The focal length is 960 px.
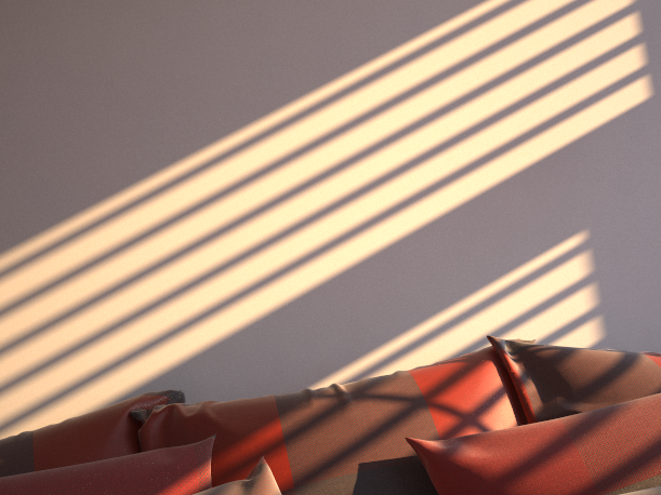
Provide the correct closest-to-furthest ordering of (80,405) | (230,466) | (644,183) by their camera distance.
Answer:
1. (230,466)
2. (80,405)
3. (644,183)

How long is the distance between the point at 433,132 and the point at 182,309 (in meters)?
0.63

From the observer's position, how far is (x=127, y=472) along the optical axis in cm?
148

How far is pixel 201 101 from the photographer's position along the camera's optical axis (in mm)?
1982

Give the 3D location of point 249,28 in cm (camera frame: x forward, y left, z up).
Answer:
(200, 17, 45)

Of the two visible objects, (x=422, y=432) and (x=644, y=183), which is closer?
(x=422, y=432)

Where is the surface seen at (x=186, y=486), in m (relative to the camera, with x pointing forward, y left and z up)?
(1.50, 0.22, -0.38)

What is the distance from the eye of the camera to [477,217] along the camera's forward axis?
200 centimetres

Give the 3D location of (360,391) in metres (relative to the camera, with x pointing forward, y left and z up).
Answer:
(1.68, -0.05, -0.25)

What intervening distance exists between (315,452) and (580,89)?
3.28 feet

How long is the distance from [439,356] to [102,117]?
0.84 metres

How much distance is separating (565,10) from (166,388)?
1.16m

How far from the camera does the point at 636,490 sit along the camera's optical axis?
1.34 m

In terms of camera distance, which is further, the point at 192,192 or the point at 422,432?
the point at 192,192

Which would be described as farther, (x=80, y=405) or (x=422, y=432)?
(x=80, y=405)

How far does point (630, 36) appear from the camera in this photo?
2064mm

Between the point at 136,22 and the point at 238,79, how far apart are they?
0.77ft

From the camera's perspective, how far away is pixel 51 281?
1.92 meters

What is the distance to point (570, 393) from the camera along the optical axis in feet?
5.50

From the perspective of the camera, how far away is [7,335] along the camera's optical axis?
1907 mm

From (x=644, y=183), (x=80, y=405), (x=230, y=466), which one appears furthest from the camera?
(x=644, y=183)

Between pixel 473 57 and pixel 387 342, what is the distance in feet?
2.07

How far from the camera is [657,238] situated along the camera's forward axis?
2023 mm
